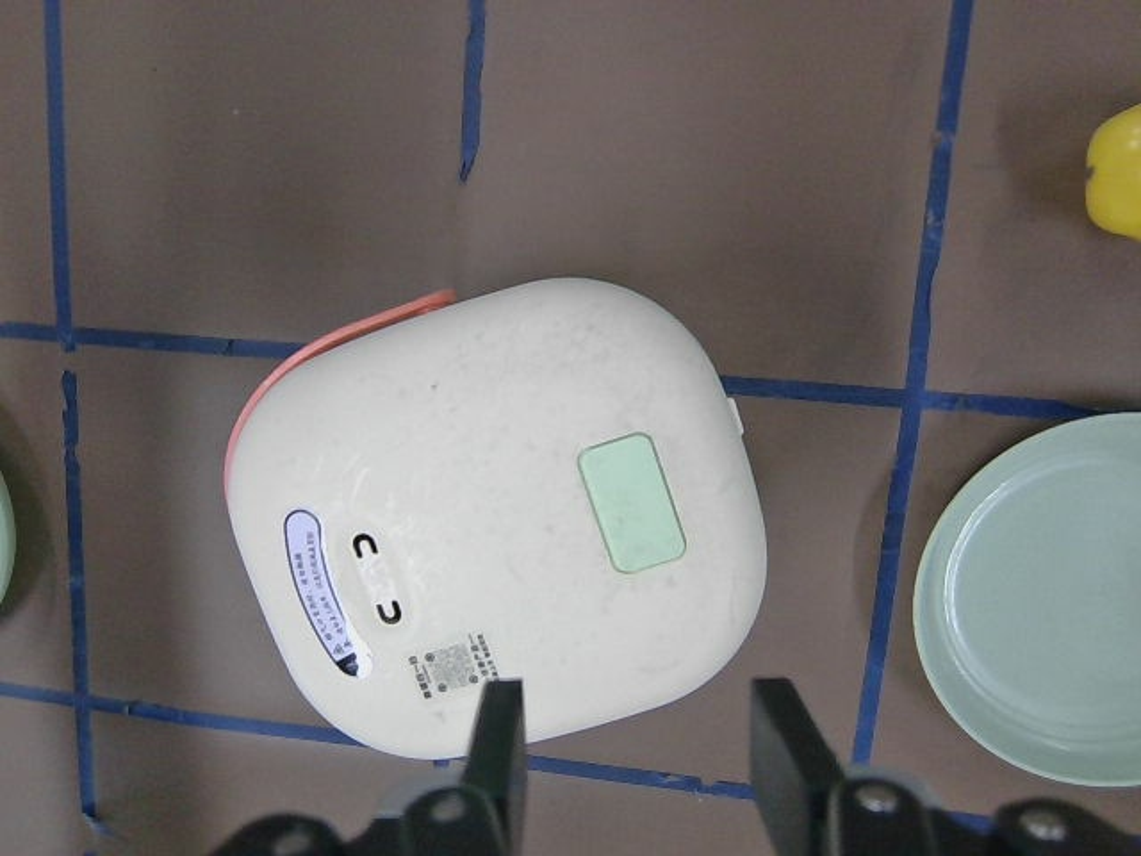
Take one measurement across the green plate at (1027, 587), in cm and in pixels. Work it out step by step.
Real size ≈ 18.0 cm
Edge pixels: (1026, 441), (1026, 769)
Size in the image = 769 − 441 = 328 px
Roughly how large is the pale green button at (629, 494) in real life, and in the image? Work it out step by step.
Real size ≈ 4.5 cm
Edge pixels: (611, 440), (653, 565)
Size in the image = √((653 − 611)² + (565 − 440)²) = 132 px
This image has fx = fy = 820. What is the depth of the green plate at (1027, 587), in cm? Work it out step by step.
Distance = focal length × real size / size in the image = 820 × 18.0 / 328 = 45.0 cm
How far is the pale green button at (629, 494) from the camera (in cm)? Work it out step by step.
Distance = focal length × real size / size in the image = 820 × 4.5 / 132 = 28.0 cm
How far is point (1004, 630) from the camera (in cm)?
44.1
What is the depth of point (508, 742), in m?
0.133
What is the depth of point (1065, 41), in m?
0.398
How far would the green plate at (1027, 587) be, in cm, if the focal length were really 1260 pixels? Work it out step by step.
Distance = focal length × real size / size in the image = 1260 × 18.0 / 328 = 69.1 cm
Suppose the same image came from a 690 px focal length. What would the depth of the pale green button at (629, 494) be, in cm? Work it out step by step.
Distance = focal length × real size / size in the image = 690 × 4.5 / 132 = 23.5 cm
